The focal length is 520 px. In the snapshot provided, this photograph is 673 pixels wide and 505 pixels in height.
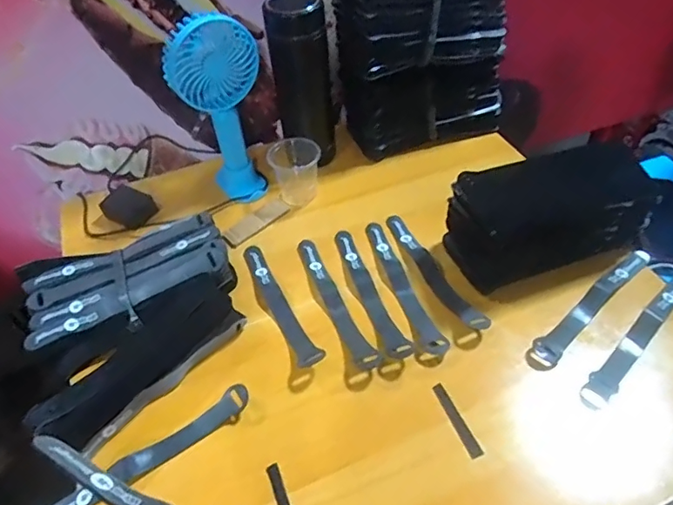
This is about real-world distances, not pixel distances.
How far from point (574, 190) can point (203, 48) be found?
0.43 metres

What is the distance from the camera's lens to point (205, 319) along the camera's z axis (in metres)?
0.53

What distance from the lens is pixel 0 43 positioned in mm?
618

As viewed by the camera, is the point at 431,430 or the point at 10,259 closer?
the point at 431,430

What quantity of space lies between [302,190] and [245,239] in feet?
0.34

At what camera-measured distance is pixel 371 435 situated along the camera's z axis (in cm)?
45.1

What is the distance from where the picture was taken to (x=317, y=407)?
0.47 m

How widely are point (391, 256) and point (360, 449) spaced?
222 millimetres

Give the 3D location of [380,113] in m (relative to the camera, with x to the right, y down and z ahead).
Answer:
(0.058, -0.186, 0.693)

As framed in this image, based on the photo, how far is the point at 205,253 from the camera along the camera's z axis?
0.55 meters

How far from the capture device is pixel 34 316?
0.53 meters

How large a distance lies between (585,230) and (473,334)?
181 millimetres

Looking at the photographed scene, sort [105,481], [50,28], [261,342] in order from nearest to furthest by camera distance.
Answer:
[105,481], [261,342], [50,28]

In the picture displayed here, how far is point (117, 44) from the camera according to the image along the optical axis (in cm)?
65.6

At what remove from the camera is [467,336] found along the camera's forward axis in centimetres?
51.2

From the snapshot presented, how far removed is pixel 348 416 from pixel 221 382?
0.414ft

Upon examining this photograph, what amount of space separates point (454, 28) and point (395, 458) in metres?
0.54

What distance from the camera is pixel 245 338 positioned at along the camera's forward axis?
20.84 inches

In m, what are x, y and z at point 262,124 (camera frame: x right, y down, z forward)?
(-0.112, -0.192, 0.780)

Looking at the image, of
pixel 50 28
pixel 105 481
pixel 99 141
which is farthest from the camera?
pixel 99 141

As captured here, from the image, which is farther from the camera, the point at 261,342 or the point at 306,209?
the point at 306,209

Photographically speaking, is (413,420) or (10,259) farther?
(10,259)

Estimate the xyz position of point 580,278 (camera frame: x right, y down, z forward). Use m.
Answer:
(0.269, 0.028, 0.570)
